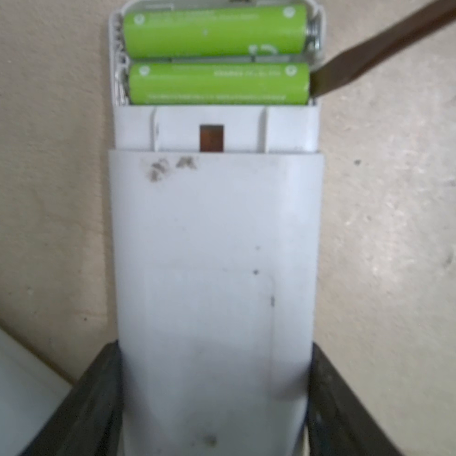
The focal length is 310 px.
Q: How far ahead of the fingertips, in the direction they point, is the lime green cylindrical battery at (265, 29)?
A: Something like 1.3 cm.
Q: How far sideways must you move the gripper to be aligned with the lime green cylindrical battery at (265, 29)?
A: 1.3 cm to the right, roughly.
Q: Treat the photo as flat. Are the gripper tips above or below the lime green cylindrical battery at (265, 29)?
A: The gripper tips appear below the lime green cylindrical battery at (265, 29) in the photo.
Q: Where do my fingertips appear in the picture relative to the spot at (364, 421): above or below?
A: In the picture, the fingertips are above the spot at (364, 421).
